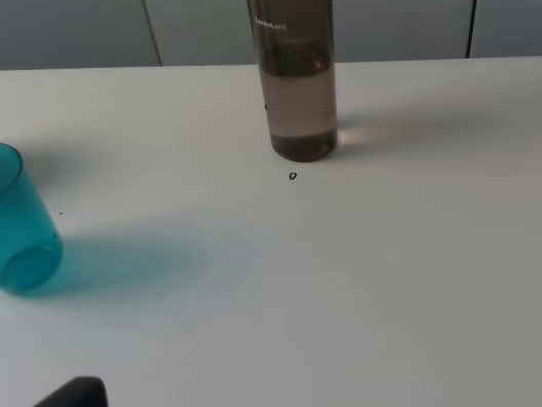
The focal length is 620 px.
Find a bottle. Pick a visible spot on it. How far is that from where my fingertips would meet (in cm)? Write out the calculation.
Where the fingertips would meet: pixel (343, 391), depth ≈ 12.0 cm
Bottle: pixel (299, 80), depth ≈ 46.3 cm
Ahead = object depth - fingertip depth = 46.3 - 12.0 = 34.3 cm
Right of the fingertips ≈ -2.6 cm
Down from the fingertips ≈ -14.4 cm
Straight-line distance = √(ahead² + right² + down²) = √(34.3² + (-2.6)² + (-14.4)²) = 37.3 cm
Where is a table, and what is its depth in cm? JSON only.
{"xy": [462, 297], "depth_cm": 40.8}
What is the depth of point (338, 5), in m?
0.689
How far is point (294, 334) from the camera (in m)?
0.391
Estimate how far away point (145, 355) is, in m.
0.384
